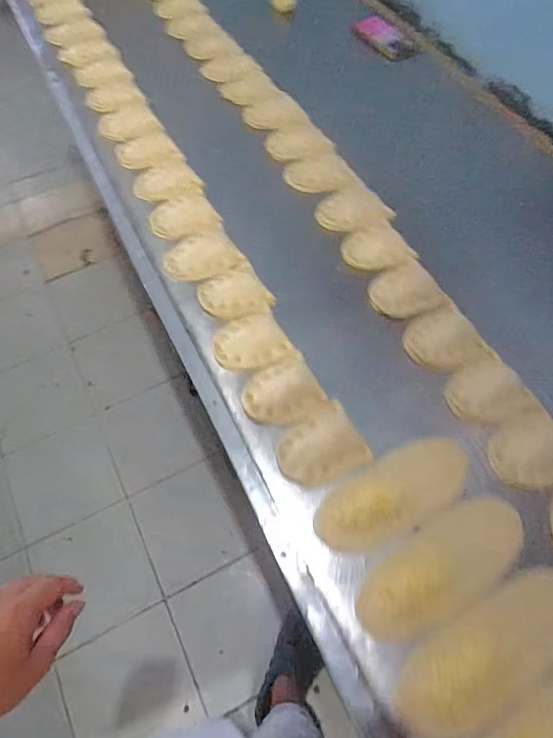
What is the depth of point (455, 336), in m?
0.667
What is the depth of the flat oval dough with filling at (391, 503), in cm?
55.8
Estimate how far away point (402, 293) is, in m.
0.702
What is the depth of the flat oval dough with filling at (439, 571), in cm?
51.8
